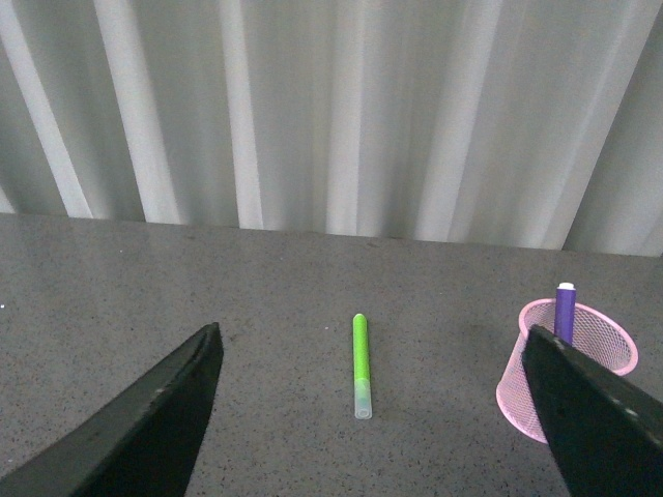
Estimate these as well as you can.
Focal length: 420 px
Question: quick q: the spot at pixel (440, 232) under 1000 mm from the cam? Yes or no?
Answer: Yes.

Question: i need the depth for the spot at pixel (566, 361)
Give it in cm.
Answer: 8 cm.

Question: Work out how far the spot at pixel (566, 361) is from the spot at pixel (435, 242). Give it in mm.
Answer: 596 mm.

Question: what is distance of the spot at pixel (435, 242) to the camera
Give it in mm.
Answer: 665 mm.

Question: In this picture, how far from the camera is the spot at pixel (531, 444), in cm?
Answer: 36 cm.

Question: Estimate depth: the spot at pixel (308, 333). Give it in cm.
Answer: 47 cm.

